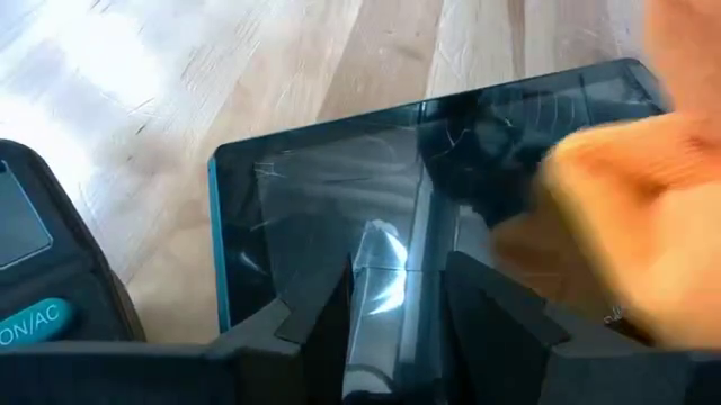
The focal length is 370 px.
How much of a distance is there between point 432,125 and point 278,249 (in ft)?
0.26

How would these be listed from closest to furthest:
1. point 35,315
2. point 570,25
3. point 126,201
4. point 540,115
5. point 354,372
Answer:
point 35,315, point 354,372, point 126,201, point 540,115, point 570,25

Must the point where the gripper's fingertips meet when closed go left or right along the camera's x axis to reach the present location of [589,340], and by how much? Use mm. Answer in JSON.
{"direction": "right", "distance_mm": 26}

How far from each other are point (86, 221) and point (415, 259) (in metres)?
0.12

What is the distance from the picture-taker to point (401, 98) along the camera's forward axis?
15.8cm

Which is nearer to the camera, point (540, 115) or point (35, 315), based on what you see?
point (35, 315)

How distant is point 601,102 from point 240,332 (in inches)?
6.67

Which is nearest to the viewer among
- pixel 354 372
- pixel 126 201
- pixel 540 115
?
pixel 354 372

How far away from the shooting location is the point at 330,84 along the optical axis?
0.16 metres

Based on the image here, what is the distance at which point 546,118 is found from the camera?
154 millimetres

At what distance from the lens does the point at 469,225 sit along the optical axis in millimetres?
132

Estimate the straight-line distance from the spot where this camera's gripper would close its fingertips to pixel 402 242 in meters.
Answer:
0.02

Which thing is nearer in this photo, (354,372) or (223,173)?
(354,372)

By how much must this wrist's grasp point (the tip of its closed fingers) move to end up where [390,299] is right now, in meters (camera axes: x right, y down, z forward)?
(-0.001, 0.012, 0.013)

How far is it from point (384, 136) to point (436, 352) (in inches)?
3.33

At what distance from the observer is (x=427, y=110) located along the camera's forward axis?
0.16 m

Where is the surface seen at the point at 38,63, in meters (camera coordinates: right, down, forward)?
(-0.156, -0.069, 0.174)

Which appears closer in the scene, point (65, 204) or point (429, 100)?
point (65, 204)

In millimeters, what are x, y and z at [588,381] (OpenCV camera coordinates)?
(30, 23, 48)

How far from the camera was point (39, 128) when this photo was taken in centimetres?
15.3

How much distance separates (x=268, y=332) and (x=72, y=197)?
122mm

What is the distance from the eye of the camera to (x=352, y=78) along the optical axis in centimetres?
16.4

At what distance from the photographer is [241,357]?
3.6 centimetres

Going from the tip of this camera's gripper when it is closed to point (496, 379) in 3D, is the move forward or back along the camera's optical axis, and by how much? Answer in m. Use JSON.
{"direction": "back", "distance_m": 0.035}

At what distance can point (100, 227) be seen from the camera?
12.9 centimetres

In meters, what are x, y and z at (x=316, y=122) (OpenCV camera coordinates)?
(-0.020, -0.035, 0.152)

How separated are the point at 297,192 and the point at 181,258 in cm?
4.6
